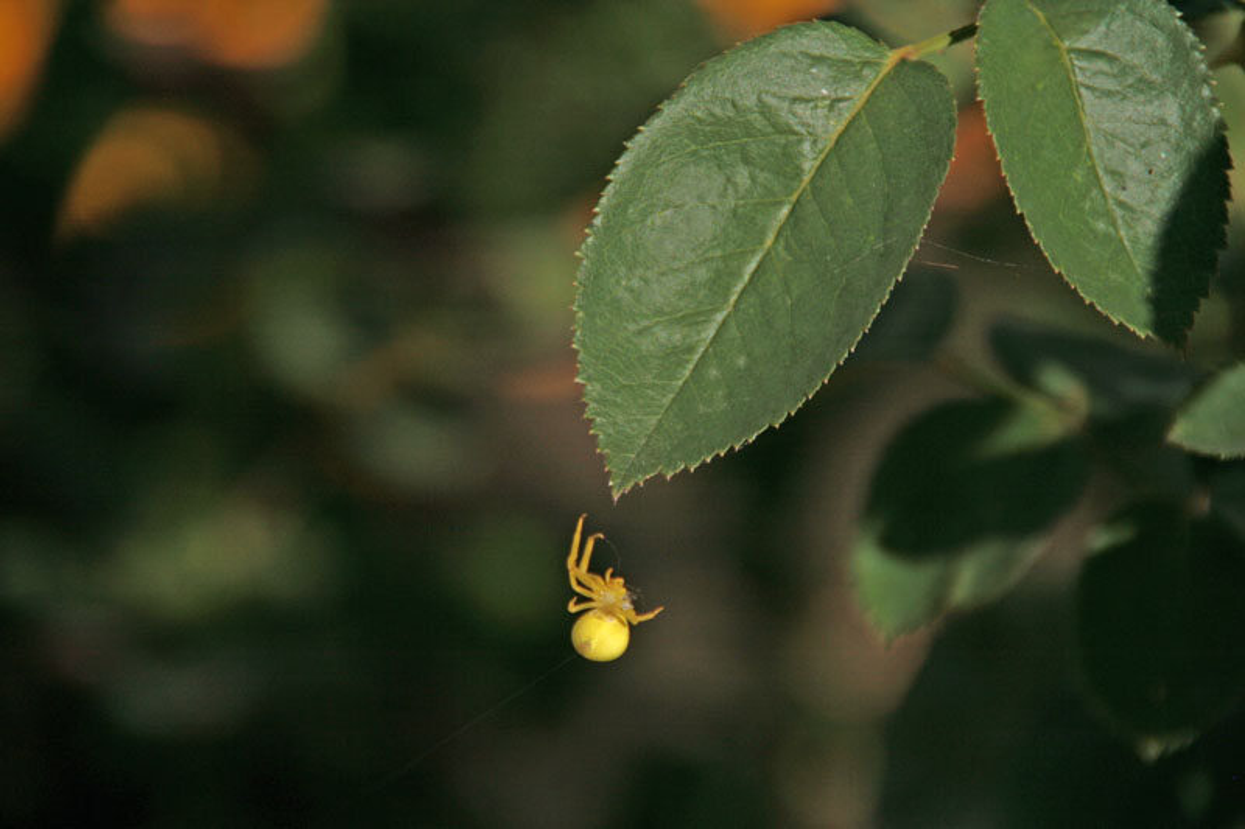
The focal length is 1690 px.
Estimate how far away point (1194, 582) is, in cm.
19.3
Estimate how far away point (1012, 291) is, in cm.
29.3
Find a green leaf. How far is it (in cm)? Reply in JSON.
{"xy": [752, 243], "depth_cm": 15.0}
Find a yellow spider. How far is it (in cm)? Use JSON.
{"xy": [599, 604], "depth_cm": 21.1}
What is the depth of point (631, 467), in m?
0.148
